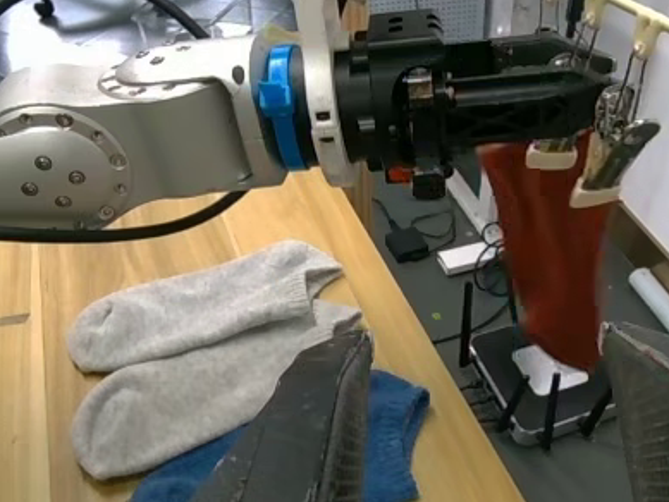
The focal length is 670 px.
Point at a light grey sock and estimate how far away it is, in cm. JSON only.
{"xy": [191, 312], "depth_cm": 47.4}
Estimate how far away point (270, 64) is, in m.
0.26
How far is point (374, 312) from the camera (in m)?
0.49
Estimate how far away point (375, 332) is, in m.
0.48
